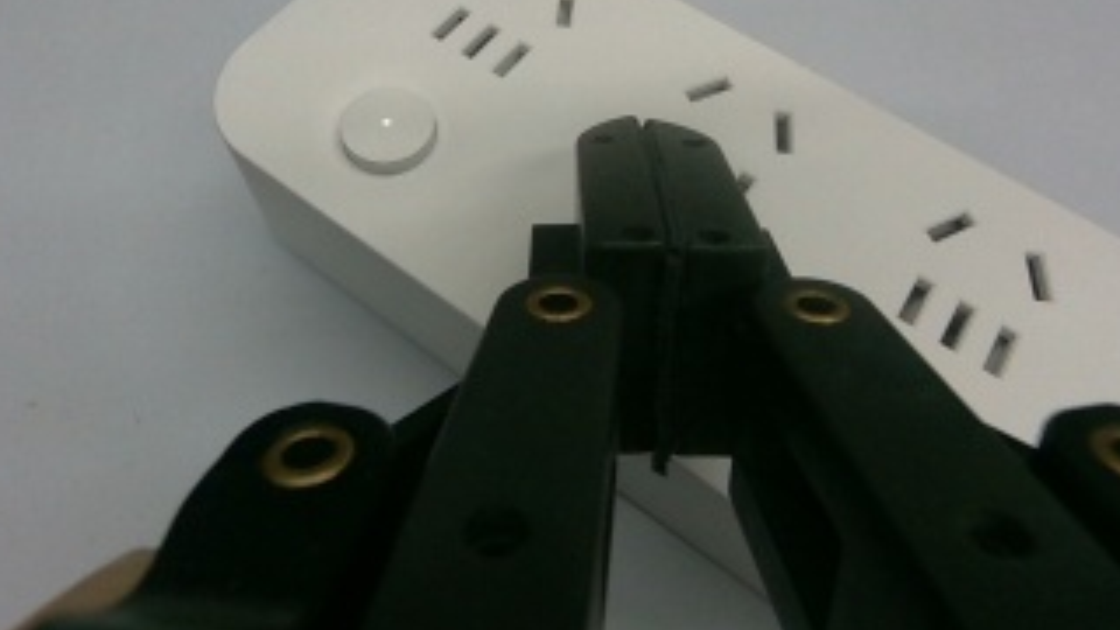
Determine whether the round button at <386, 131> is wider than 3 centimeters.
Answer:
no
